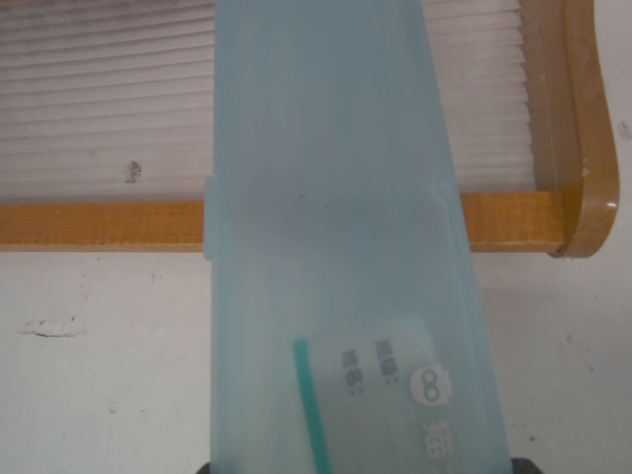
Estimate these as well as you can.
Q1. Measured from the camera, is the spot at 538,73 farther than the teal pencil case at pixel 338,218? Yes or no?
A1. yes

